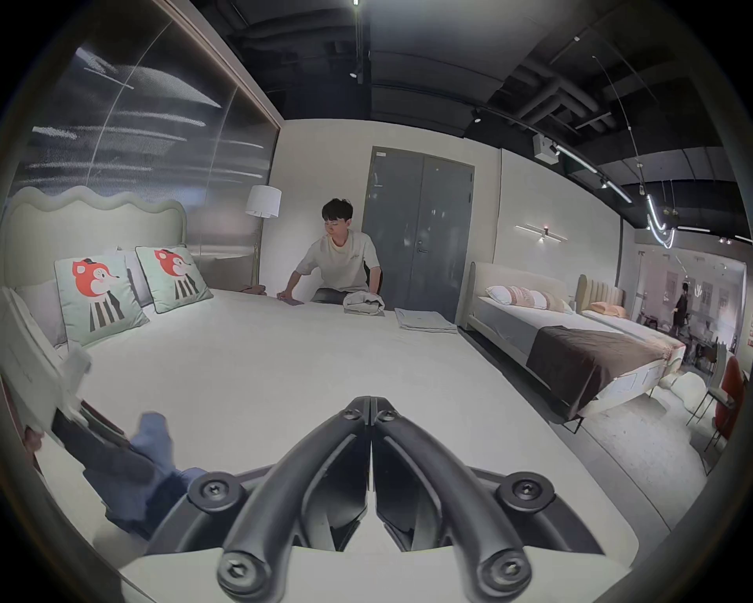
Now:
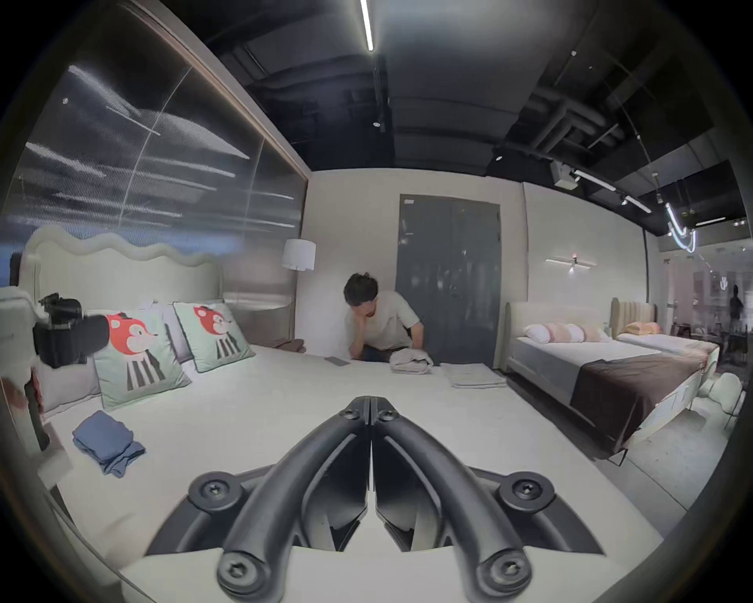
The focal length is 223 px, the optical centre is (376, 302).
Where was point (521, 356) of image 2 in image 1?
[481, 314]
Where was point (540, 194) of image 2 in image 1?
[518, 163]
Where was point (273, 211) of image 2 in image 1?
[241, 159]
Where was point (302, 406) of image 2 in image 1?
[249, 337]
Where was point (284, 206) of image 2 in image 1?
[253, 155]
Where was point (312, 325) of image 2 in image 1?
[274, 271]
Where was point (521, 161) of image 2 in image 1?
[501, 127]
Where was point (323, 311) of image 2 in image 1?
[287, 260]
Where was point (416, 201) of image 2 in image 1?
[388, 154]
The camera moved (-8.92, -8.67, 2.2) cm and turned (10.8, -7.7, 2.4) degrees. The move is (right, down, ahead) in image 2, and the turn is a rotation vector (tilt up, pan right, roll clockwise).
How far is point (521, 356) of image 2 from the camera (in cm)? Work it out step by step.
Same point in image 1: (481, 314)
Lens distortion: too large to triangulate
Estimated depth ≈ 221.1 cm
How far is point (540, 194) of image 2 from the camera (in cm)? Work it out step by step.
Same point in image 1: (518, 163)
Lens distortion: too large to triangulate
Estimated depth ≈ 256.3 cm
